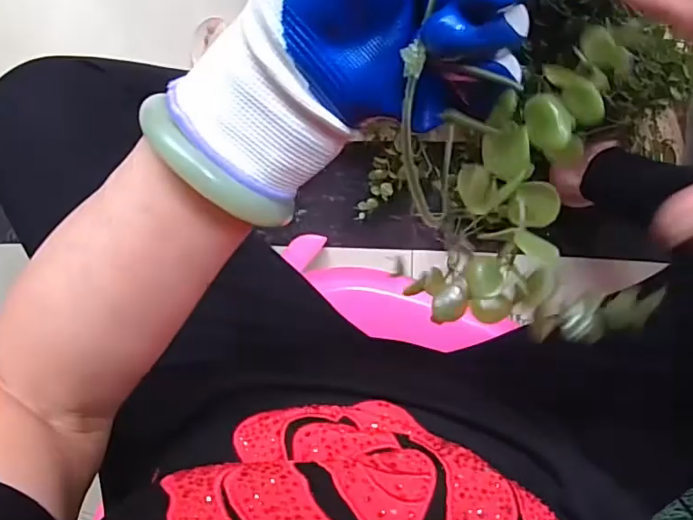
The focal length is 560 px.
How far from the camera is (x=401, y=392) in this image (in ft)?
1.172

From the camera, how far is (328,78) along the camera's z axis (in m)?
0.179

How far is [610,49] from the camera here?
0.202 metres

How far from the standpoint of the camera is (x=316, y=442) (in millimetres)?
260

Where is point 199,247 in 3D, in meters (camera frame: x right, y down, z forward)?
(-0.059, -0.006, 0.220)

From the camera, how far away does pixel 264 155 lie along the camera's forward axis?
196mm

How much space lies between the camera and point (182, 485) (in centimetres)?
20.1

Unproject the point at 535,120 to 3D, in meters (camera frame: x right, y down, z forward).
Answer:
(0.069, -0.051, 0.190)

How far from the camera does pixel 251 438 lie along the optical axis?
27.4 cm

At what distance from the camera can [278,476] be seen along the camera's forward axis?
8.41 inches

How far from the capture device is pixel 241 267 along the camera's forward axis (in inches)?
17.96
